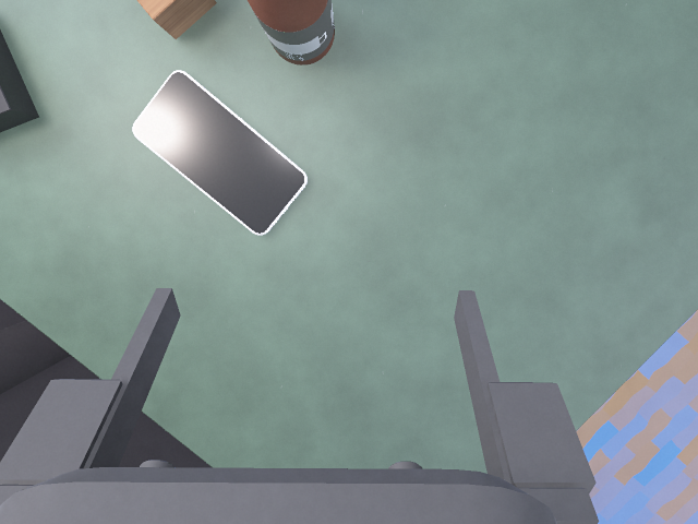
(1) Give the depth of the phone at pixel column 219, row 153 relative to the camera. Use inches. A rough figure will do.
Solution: 18
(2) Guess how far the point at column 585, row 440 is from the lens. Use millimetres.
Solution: 1336
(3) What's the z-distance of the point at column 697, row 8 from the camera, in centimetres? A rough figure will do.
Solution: 44
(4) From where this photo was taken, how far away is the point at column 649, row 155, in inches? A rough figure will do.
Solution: 18
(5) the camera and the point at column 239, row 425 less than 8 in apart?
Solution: no
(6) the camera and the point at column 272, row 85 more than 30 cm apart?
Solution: yes
